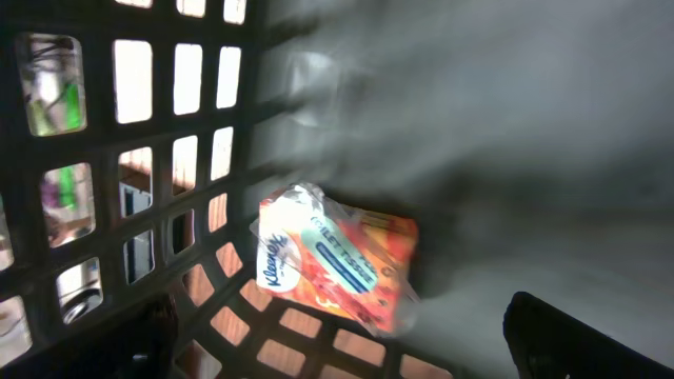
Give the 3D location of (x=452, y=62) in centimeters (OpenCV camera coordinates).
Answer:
(4.9, -5.5, 14.7)

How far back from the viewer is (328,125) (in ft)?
0.561

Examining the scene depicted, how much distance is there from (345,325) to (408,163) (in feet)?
0.329

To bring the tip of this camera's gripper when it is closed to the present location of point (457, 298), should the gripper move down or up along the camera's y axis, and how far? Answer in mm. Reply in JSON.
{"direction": "down", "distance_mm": 23}

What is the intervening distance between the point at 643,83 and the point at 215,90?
16.8 cm

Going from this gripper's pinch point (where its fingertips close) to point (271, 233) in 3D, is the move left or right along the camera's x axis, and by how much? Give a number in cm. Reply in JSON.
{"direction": "left", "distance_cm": 3.3}

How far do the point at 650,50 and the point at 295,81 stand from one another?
0.143m

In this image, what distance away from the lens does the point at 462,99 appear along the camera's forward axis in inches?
5.91

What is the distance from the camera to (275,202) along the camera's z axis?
6.51 inches

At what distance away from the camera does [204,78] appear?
136mm

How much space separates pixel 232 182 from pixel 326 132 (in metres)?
0.056

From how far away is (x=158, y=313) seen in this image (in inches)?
3.50

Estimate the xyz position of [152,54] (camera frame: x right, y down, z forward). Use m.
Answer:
(-0.061, -0.044, 0.111)

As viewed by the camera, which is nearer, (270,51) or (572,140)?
(572,140)

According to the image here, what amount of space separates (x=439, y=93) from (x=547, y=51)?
0.143ft

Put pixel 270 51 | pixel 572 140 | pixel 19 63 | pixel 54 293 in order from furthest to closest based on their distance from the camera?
pixel 270 51, pixel 572 140, pixel 54 293, pixel 19 63

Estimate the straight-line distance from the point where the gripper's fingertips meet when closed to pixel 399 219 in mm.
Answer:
79

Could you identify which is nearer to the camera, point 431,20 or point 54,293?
point 54,293

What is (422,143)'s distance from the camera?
0.161m

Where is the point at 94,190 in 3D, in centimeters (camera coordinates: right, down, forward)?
(-7.8, 0.0, 10.8)

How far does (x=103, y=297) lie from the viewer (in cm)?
12.3

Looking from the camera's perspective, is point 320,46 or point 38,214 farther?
point 320,46

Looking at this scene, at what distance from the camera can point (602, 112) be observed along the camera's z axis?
13.5 centimetres

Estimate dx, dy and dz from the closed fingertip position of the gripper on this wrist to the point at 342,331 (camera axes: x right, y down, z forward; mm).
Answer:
(3, 46, 98)

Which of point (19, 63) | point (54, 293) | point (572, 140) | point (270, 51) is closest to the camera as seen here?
point (19, 63)

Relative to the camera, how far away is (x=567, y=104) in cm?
13.8

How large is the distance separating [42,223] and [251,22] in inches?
4.39
